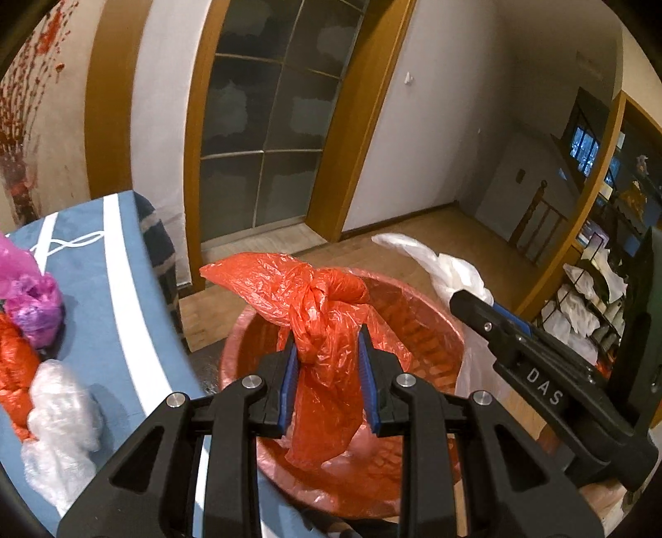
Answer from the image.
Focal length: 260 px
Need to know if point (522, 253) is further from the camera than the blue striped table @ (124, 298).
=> Yes.
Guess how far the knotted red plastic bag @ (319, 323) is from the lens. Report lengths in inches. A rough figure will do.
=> It's about 4 in away.
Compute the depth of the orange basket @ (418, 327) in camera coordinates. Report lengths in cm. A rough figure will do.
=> It's about 33 cm away.
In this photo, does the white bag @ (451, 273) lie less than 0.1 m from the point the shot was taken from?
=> No.
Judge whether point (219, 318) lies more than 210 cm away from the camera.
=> No.
